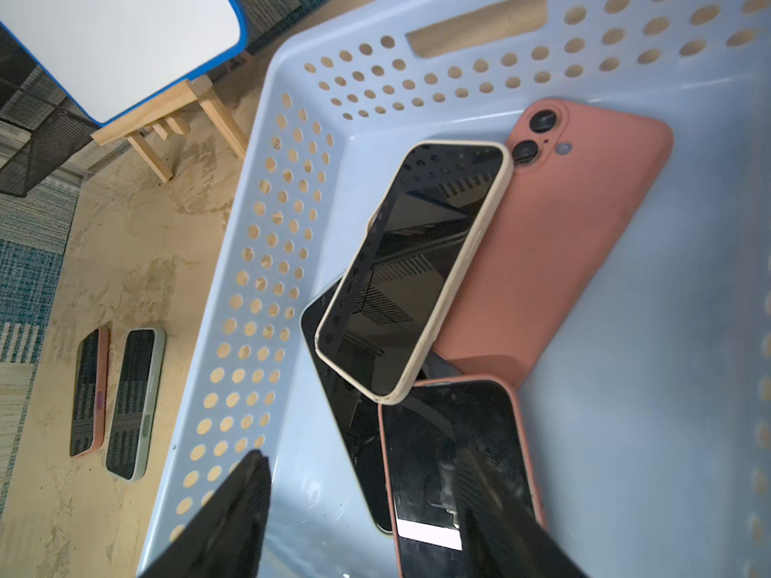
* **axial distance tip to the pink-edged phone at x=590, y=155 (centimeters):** 12.0
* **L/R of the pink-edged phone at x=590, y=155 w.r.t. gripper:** right
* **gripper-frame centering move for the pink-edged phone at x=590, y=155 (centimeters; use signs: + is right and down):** (11.9, -6.9)
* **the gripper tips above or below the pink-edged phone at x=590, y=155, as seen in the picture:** below
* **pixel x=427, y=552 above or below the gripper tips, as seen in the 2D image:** below
